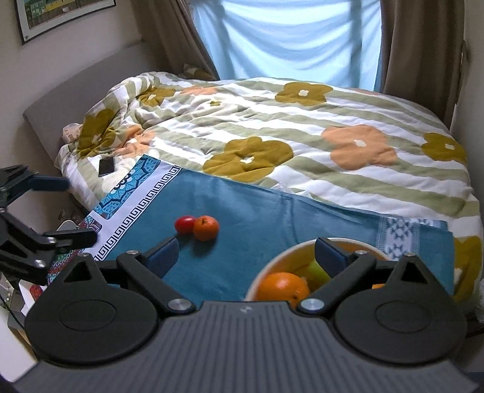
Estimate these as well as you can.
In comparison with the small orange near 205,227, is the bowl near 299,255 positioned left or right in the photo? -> right
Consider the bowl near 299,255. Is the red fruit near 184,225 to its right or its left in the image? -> left
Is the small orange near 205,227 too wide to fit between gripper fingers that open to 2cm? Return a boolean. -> true
